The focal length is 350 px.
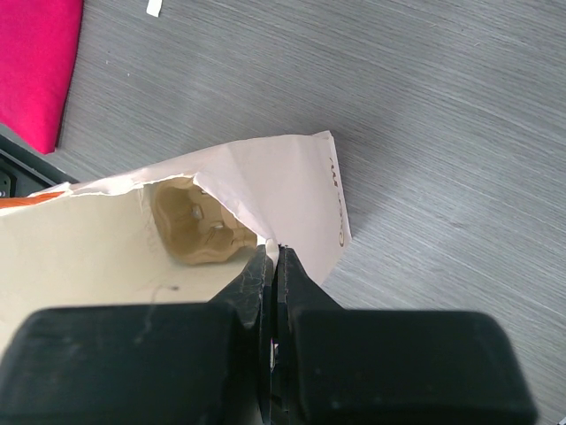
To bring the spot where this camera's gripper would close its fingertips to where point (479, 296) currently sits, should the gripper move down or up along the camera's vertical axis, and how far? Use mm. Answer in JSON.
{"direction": "down", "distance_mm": 66}

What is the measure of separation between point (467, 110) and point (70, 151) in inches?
19.54

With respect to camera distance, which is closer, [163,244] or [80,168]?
[163,244]

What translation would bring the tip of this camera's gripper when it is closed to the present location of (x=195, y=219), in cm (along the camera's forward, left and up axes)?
(21.2, 8.9, 1.1)

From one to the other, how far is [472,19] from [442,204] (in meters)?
0.160

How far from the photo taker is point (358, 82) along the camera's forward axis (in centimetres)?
32.9

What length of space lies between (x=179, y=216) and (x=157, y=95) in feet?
0.523

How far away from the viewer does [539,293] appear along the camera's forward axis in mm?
325

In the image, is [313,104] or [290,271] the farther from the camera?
[313,104]

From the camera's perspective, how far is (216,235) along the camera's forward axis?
35.7 centimetres

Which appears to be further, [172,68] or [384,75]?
[172,68]

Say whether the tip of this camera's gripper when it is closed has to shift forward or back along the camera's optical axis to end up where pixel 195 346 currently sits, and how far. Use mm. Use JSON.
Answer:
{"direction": "back", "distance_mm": 117}

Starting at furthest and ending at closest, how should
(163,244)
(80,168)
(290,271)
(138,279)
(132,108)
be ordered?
(80,168) → (132,108) → (163,244) → (138,279) → (290,271)

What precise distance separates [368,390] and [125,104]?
472 mm

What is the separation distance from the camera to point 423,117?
0.318 m

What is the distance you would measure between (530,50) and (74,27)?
481mm

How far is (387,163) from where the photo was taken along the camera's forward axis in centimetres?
34.0

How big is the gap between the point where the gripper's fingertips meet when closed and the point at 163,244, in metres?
0.219

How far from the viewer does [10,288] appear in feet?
0.777

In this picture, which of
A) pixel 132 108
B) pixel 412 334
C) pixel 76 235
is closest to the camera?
pixel 412 334

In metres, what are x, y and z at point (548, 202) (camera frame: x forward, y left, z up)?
(0.302, -0.233, 0.009)

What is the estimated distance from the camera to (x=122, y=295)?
284 millimetres

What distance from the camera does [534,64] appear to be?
279mm

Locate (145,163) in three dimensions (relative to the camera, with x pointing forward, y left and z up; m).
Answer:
(0.443, 0.178, 0.063)

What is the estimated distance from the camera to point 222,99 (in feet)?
1.250

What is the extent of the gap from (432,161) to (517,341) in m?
0.202

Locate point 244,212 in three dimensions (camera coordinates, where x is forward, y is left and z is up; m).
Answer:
(0.144, 0.017, 0.000)
